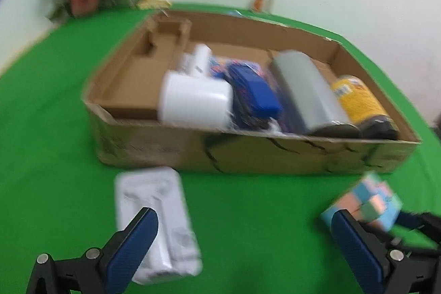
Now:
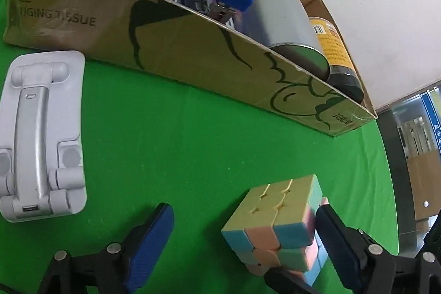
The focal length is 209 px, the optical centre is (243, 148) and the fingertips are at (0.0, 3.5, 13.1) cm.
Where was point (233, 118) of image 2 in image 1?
[299, 189]
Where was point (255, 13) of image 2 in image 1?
[288, 98]
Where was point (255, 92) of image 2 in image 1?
[309, 165]
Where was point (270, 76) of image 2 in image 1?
[315, 152]
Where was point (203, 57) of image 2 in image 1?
[263, 156]
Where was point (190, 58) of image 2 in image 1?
[254, 159]
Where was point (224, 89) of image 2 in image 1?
[285, 171]
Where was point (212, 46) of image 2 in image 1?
[266, 149]
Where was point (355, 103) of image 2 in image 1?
[394, 142]
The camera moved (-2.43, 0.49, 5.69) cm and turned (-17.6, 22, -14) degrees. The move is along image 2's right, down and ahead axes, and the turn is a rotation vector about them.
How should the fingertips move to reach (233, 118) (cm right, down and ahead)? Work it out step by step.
Match in image 1: (299, 189)
Lens distortion: too large to triangulate
Estimated depth: about 19.0 cm
Right of the camera = (x - centre x) * depth / focal length = (233 - 243) * 19.0 / 209 = -0.9 cm
Down from the camera = (y - centre y) * depth / focal length = (118 - 148) * 19.0 / 209 = -2.7 cm
Offset = (right, down, depth) - fingertips = (-0.9, -2.7, 19.0) - (0.0, 3.5, 13.1) = (-0.9, -6.2, 5.9) cm
Between the fingers? no
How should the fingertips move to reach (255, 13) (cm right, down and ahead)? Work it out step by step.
Match in image 1: (288, 98)
Lens distortion: large, but it mostly cancels out here
Without the rotation = (288, 98) rotated by (17.6, -22, 14) degrees = (228, 28)
Shift in x = 228 - 255 = -27 px
Pixels from centre = 228 - 243 = -15 px
Depth = (focal length * move right - pixels from centre * move ahead) / shift = (209 * (-2.43) - (-15) * 5.69) / (-27) = (-507.87 - (-85.35)) / (-27) = -422.52 / (-27) = 15.6 cm
Right of the camera: about 1.1 cm
Down from the camera: about -11.9 cm
Offset = (right, down, depth) - fingertips = (1.1, -11.9, 15.6) - (0.0, 3.5, 13.1) = (1.1, -15.4, 2.5) cm
Between the fingers? no
